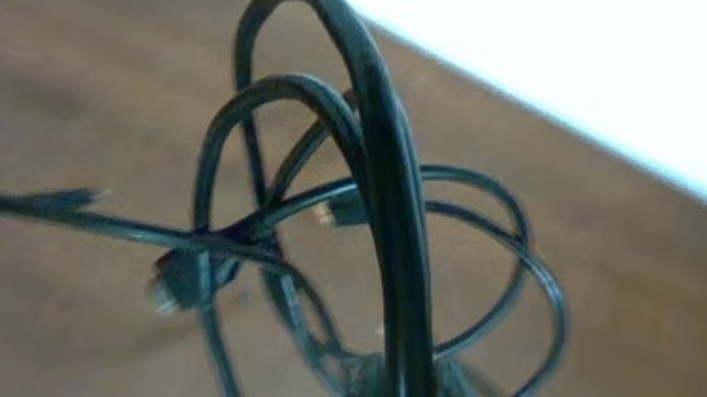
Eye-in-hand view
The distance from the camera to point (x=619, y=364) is 462 millimetres.
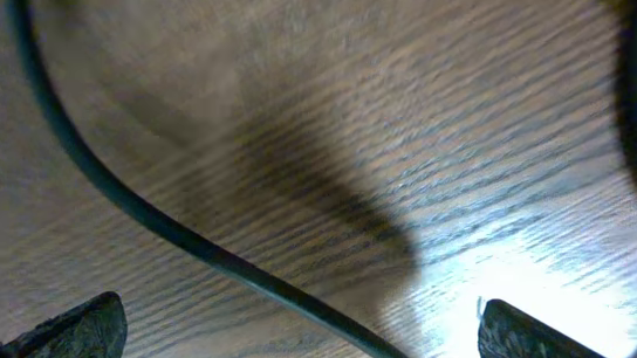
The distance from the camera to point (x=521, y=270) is 119 millimetres.
